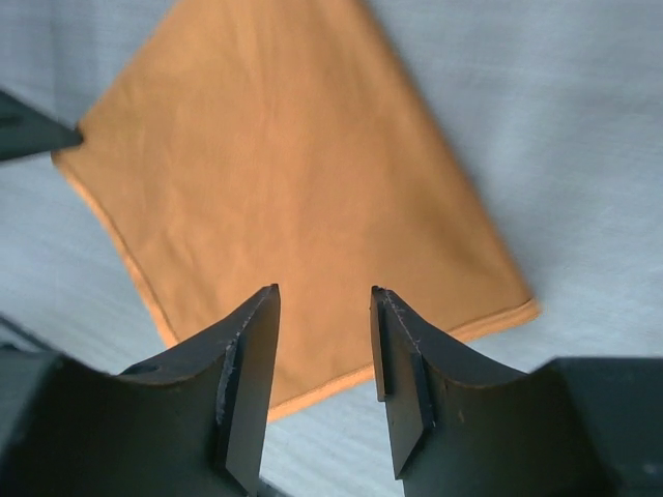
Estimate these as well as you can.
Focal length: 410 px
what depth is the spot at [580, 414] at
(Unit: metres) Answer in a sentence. The range from the camera to the spot at [580, 414] is 0.032 metres.
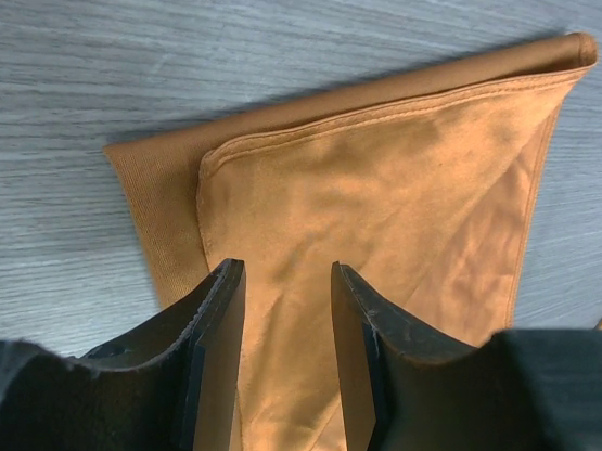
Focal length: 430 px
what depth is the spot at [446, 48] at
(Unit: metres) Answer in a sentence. The range from the camera to the spot at [446, 48] is 0.194 metres.
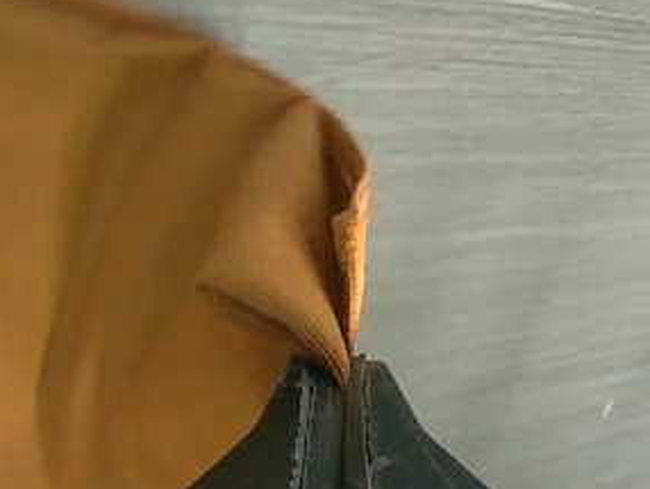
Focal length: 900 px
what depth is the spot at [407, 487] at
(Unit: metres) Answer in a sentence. The range from the camera to the spot at [407, 487] is 0.088 metres.
